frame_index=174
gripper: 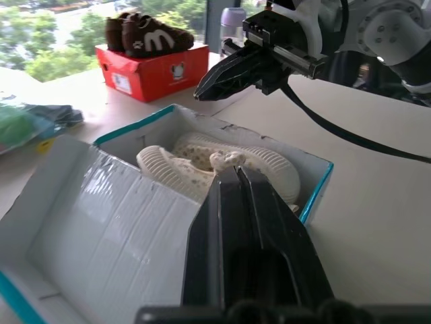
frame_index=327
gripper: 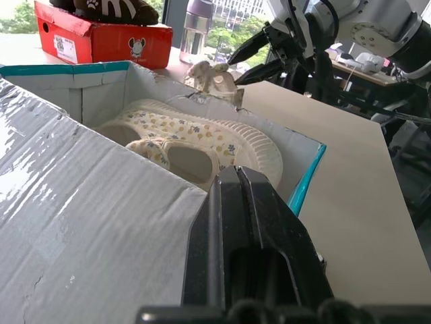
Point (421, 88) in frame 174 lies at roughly 29.3 cm from the camera.
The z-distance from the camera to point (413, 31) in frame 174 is 25.7 cm.
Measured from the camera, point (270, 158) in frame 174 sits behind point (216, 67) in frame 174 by 5.2 cm.
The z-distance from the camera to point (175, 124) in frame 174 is 36.6 cm.
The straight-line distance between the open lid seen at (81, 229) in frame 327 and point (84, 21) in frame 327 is 44.1 cm.
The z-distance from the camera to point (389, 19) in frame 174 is 25.2 cm.
